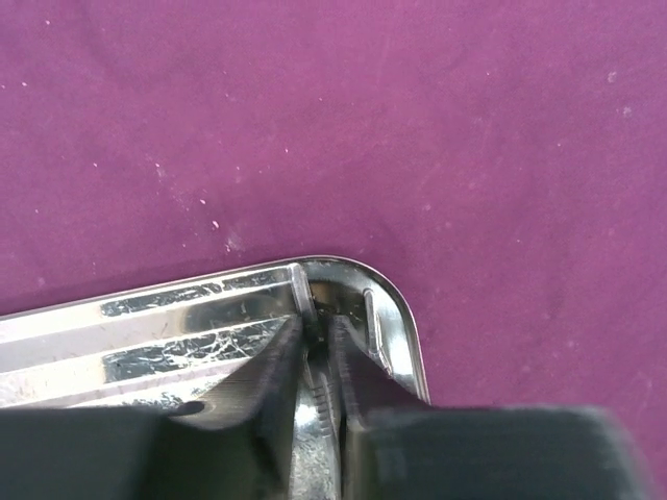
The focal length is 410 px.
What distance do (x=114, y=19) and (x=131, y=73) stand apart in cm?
1.9

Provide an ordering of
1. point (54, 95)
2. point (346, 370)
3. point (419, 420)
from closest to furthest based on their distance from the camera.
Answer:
point (419, 420), point (346, 370), point (54, 95)

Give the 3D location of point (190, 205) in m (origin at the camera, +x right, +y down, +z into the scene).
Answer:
(-0.054, -0.017, 0.145)

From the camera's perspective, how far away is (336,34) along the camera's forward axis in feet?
0.46

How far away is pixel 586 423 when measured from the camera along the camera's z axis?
0.109 feet

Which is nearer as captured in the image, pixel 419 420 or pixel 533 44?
pixel 419 420

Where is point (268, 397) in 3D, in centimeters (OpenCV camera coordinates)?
(-1.4, 2.8, 7.8)

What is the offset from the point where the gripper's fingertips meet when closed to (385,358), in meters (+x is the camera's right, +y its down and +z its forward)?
(0.025, 0.014, 0.000)

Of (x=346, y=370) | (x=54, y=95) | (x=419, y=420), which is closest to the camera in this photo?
(x=419, y=420)

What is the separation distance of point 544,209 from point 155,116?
0.14 m

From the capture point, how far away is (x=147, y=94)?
0.464 feet

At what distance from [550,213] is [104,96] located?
6.53 inches

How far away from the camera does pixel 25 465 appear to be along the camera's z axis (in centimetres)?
3.1

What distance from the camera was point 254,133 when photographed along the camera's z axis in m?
0.14

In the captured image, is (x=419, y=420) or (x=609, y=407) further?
(x=609, y=407)

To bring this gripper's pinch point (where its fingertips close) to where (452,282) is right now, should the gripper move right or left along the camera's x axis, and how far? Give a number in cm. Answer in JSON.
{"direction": "right", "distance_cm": 5.0}

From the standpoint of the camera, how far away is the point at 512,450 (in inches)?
1.24

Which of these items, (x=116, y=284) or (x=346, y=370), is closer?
(x=346, y=370)

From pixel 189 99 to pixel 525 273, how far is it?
0.452ft

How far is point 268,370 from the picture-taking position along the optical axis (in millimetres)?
93

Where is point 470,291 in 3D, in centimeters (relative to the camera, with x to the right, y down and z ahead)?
(4.9, 1.4, 15.1)

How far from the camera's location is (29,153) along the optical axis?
5.60 inches

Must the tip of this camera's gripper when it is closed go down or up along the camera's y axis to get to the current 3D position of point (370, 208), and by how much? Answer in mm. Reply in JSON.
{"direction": "up", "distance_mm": 41}

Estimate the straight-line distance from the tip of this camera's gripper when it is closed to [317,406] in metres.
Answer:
0.03

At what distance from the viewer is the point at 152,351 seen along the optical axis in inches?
5.88

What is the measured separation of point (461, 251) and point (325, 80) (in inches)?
3.09

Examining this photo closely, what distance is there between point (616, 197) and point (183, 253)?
16.1 centimetres
